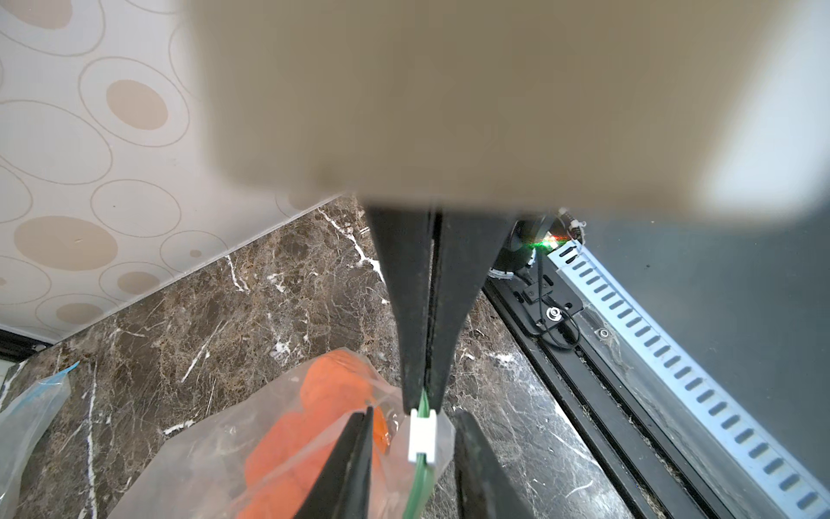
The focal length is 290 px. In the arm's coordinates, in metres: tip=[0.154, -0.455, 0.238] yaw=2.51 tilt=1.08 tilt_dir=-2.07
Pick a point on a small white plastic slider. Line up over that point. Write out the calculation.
Small white plastic slider: at (422, 426)
Where the gripper would land: (412, 422)
Error right in the picture ≈ 0.003 m
Error up in the picture ≈ -0.001 m
Picture right, in the arm's axes = (cos(yaw), sin(yaw)) = (cos(2.51), sin(2.51)) = (-0.807, 0.590)
Picture up, in the arm's axes = (-sin(yaw), cos(yaw)) = (-0.590, -0.807)
Move = error right × picture right + error up × picture up = 0.003 × (-0.807, 0.590) + (-0.001) × (-0.590, -0.807) = (-0.002, 0.003) m
New position = tip + move = (0.154, -0.455) + (-0.002, 0.003) = (0.152, -0.452) m
Length of the move = √((-0.002)² + 0.003²) = 0.004 m
Lined up before moving (within 0.02 m)? 0.004 < 0.02, so yes
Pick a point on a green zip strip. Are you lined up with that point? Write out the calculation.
Green zip strip: at (425, 474)
Where the gripper would land: (412, 422)
Error right in the picture ≈ 0.004 m
Error up in the picture ≈ -0.013 m
Picture right, in the arm's axes = (cos(yaw), sin(yaw)) = (cos(2.51), sin(2.51)) = (-0.807, 0.590)
Picture up, in the arm's axes = (-sin(yaw), cos(yaw)) = (-0.590, -0.807)
Move = error right × picture right + error up × picture up = 0.004 × (-0.807, 0.590) + (-0.013) × (-0.590, -0.807) = (0.004, 0.013) m
New position = tip + move = (0.154, -0.455) + (0.004, 0.013) = (0.158, -0.442) m
Length of the move = √(0.004² + 0.013²) = 0.014 m
Lined up (within 0.02 m)? 0.014 < 0.02, so yes
